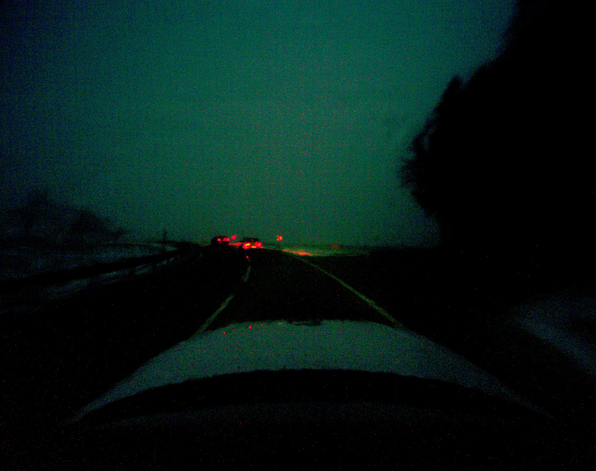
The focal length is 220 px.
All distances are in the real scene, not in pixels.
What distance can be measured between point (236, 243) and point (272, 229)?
54.3ft

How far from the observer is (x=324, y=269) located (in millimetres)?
10334

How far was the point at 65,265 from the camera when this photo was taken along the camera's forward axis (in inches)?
560

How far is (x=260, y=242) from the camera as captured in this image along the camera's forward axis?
21.9 meters

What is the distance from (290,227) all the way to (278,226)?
1365 millimetres

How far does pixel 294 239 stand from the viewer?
25209 millimetres

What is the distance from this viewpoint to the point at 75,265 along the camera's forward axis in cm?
1415

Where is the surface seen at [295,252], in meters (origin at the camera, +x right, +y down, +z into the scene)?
(-0.60, 1.64, 19.77)

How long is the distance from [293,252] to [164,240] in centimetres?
1085

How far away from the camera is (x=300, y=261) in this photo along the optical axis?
1396cm

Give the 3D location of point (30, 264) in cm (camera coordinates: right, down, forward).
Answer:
(-1701, 185, 1399)

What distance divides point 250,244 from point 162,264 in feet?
33.7

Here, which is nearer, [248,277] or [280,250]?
[248,277]

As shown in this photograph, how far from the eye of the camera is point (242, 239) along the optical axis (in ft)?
115

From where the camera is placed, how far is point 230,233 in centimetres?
3884

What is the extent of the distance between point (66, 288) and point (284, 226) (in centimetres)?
1817

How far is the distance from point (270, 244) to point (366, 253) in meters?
10.4

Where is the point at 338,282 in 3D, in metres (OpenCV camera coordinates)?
(1.22, 1.60, 7.54)

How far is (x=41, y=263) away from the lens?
14.6m
